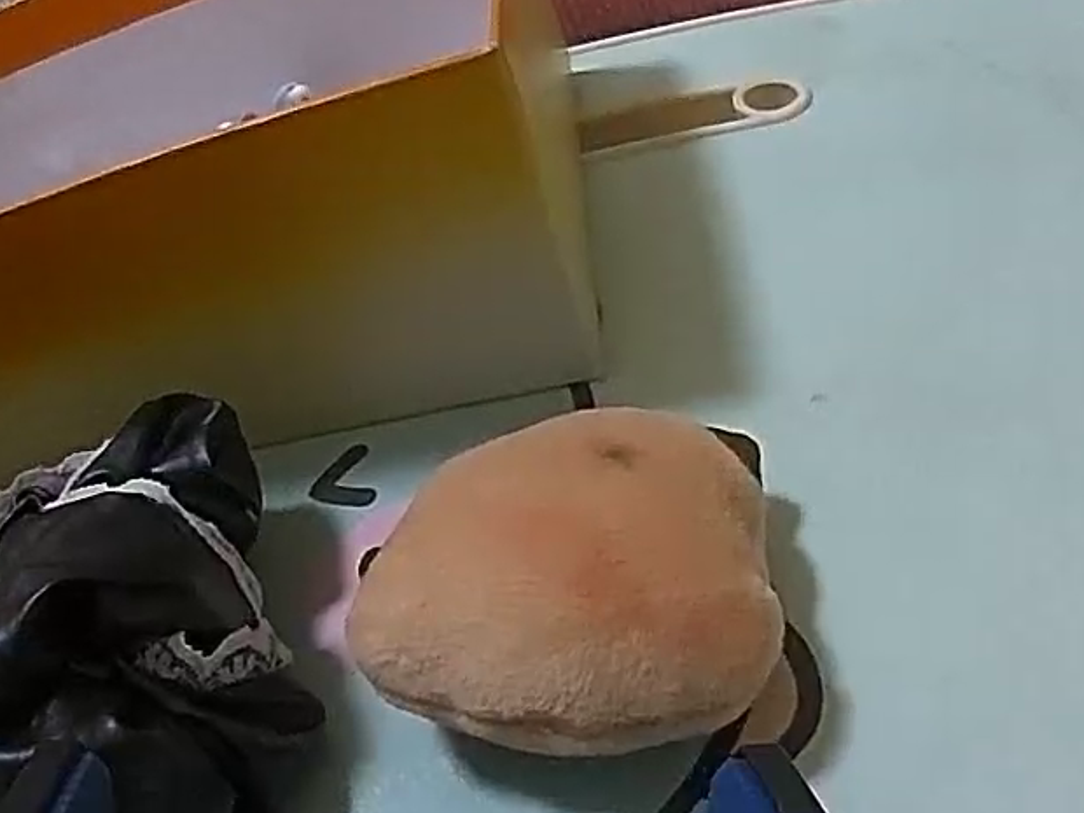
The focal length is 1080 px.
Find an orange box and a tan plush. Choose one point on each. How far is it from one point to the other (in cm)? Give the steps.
Orange box: pixel (268, 163), depth ≈ 15.2 cm
Tan plush: pixel (569, 597), depth ≈ 12.5 cm
Gap in the image plane ≈ 7.2 cm
Depth gap = 15.2 - 12.5 = 2.7 cm
Distance = √(gap in the image plane² + depth gap²) = √(7.2² + 2.7²) = 7.7 cm
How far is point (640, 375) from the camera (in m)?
0.183
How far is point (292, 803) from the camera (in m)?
0.150
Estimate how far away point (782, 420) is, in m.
0.166
